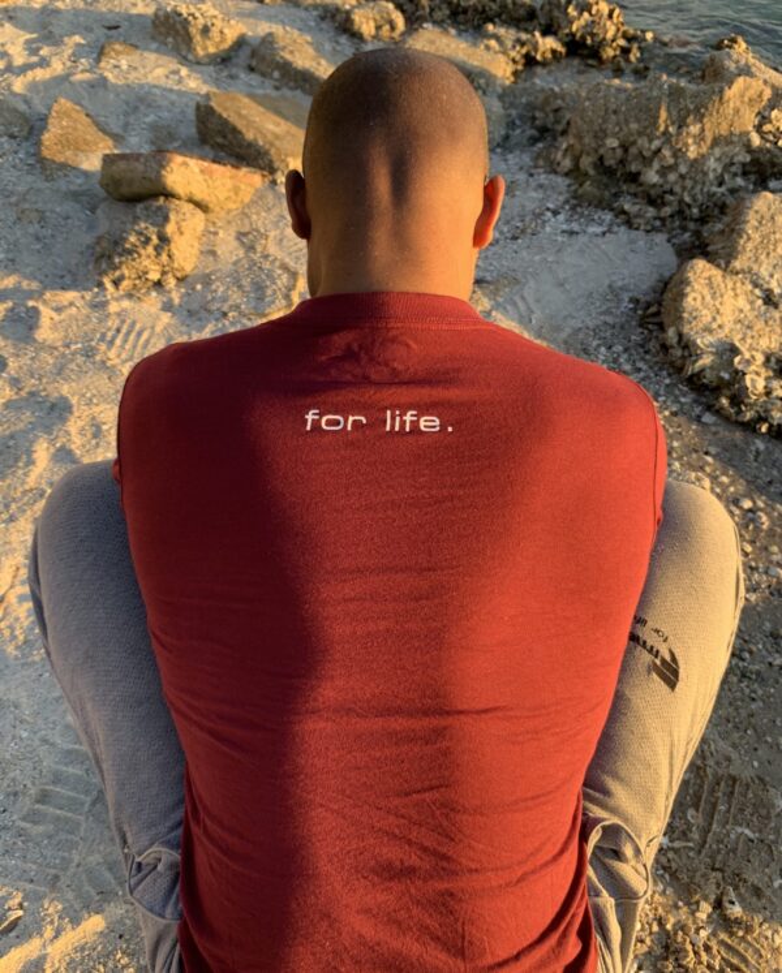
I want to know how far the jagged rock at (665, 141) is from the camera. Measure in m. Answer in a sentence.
The jagged rock at (665, 141) is at a depth of 2.970 meters.

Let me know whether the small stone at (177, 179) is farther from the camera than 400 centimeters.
No

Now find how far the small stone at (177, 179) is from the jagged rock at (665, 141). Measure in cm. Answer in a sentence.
The real-world distance between the jagged rock at (665, 141) and the small stone at (177, 179) is approximately 108.0 centimeters.

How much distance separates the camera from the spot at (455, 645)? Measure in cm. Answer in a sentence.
The spot at (455, 645) is at a depth of 113.5 centimeters.

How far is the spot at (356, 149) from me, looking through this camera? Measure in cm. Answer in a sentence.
The z-distance from the camera to the spot at (356, 149) is 135.3 centimeters.

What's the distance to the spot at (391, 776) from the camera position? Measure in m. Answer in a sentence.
Along the camera's viewing axis, the spot at (391, 776) is 1.149 meters out.

